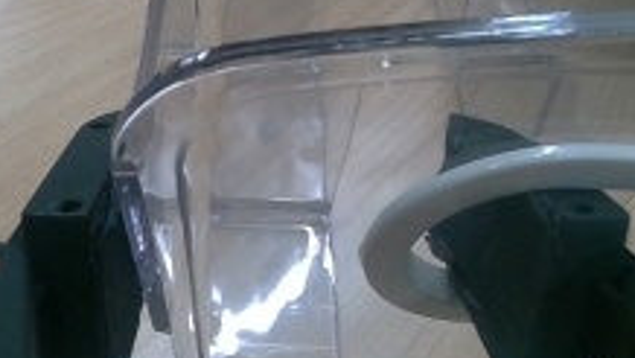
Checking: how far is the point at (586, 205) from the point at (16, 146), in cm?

About 20.5 centimetres

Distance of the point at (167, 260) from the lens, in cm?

About 9.2 centimetres

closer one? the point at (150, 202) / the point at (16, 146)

The point at (150, 202)

